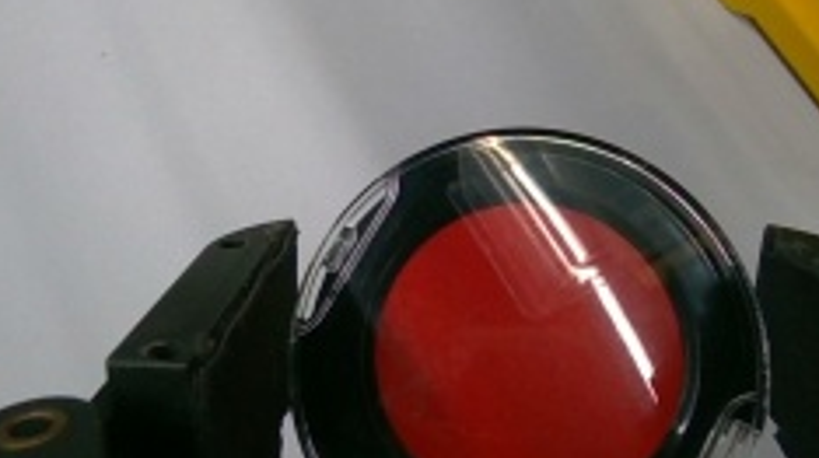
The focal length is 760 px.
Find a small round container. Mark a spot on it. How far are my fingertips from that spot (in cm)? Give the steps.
Where the fingertips would meet: at (510, 260), depth: about 11.2 cm
Small round container: at (530, 347), depth: about 8.2 cm
Ahead = object depth - fingertip depth = 8.2 - 11.2 = -3.0 cm
Right of the fingertips: about 0.0 cm
Down from the fingertips: about 0.8 cm
Total distance = sqrt(ahead^2 + right^2 + down^2) = sqrt((-3.0)^2 + 0.0^2 + 0.8^2) = 3.1 cm
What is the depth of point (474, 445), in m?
0.080
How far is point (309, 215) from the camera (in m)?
0.220
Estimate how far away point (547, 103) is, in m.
0.228
